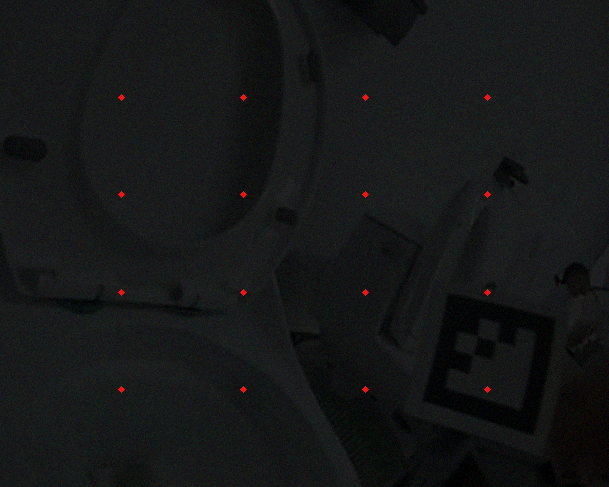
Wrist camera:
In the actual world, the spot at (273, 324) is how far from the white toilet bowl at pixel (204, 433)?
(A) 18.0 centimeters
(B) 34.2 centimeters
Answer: A
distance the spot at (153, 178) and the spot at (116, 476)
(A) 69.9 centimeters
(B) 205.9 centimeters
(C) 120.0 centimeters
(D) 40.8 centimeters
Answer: D
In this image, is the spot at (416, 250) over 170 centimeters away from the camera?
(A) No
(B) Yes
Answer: A
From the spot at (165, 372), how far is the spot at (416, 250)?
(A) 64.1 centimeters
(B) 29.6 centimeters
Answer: A
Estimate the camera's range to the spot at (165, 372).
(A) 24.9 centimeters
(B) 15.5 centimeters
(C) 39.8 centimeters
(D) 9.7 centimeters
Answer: C
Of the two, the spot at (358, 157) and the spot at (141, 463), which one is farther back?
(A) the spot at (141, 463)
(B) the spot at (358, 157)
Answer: B
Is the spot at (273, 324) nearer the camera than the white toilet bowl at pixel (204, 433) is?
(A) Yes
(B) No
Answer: B
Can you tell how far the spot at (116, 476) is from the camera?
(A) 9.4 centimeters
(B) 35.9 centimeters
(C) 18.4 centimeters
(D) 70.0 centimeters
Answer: B
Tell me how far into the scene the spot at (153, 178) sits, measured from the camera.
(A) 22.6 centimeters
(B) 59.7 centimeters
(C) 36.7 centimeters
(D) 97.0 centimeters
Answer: C
